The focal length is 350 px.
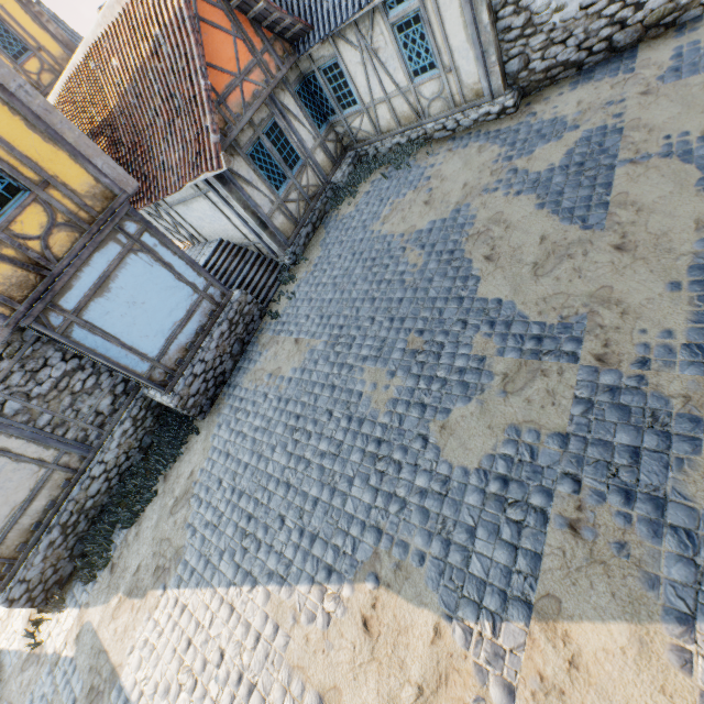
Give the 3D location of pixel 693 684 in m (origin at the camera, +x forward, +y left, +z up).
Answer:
(3.01, -2.92, -2.85)

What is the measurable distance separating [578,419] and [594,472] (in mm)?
666

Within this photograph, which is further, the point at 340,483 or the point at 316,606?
the point at 340,483

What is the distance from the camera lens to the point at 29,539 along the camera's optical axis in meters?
7.77

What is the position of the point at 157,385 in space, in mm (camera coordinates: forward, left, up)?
(8031, 4430, -765)

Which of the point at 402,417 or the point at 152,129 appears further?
the point at 152,129

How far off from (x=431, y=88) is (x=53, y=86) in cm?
1639

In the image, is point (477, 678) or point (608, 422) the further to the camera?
point (608, 422)

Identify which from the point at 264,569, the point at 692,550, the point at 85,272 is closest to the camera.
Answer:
the point at 692,550

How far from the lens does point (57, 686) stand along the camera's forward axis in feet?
21.9

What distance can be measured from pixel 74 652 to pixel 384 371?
8.23 m

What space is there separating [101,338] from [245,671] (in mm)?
6381

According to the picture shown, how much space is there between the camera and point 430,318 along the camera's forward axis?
21.9 feet

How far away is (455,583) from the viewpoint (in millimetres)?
4270

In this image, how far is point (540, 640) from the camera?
11.9 feet

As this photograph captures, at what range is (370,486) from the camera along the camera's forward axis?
5.51 metres

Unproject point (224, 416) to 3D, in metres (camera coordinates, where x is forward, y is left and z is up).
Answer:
(8.38, 3.03, -1.53)

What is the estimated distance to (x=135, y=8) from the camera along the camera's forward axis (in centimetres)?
744

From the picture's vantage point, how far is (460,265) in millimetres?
6984

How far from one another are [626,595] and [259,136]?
1120cm

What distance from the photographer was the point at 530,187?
7105mm

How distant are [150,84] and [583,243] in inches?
381

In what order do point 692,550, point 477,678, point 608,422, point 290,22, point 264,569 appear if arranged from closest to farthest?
point 692,550 < point 477,678 < point 608,422 < point 264,569 < point 290,22
